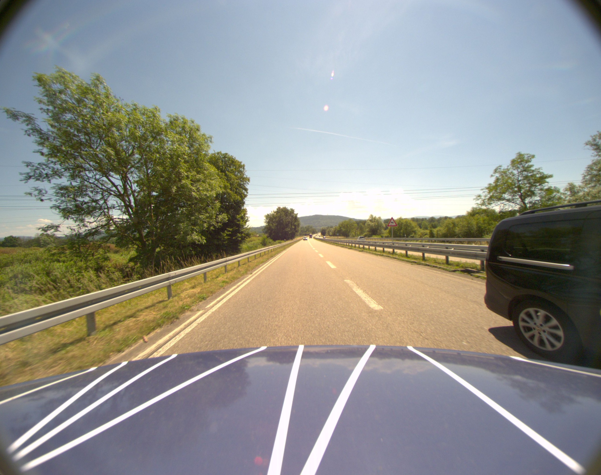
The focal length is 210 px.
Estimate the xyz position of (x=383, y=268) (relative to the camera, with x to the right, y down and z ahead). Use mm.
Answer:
(4048, 1434, 10420)

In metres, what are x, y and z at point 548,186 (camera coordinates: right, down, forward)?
(33.29, -7.16, 28.52)

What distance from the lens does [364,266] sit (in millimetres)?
11422

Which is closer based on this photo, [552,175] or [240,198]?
[240,198]

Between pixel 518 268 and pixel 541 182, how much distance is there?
40042 mm

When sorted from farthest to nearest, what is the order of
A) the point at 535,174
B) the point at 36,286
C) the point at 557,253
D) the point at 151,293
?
the point at 535,174
the point at 36,286
the point at 151,293
the point at 557,253

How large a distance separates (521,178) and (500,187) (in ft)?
13.1

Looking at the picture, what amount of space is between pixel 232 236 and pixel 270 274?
11012 mm

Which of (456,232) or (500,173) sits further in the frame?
(500,173)

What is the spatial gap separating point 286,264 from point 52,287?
16687 millimetres

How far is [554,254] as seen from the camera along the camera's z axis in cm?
335

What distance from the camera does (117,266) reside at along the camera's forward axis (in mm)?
21406

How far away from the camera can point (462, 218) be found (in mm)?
37538

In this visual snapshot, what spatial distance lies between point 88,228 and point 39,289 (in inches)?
399

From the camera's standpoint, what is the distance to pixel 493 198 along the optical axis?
88.4 ft

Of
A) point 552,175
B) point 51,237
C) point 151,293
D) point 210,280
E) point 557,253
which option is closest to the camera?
point 557,253

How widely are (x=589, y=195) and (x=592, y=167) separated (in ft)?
21.3

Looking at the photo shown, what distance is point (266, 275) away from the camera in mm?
9338

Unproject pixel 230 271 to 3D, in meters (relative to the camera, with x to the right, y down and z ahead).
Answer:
(-3.42, 1.54, 10.14)

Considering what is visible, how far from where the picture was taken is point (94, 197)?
32.0ft

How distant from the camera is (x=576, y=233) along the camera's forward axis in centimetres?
321

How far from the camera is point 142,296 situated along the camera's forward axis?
14.4 feet

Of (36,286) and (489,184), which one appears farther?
(489,184)
